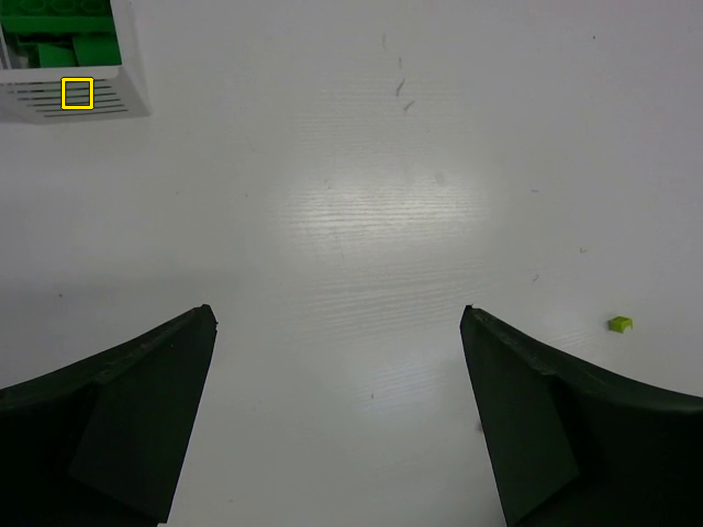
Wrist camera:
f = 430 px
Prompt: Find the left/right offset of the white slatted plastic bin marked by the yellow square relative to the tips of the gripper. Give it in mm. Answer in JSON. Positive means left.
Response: {"left_mm": 148}

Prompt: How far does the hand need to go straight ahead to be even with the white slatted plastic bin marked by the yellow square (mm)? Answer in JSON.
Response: {"answer_mm": 146}

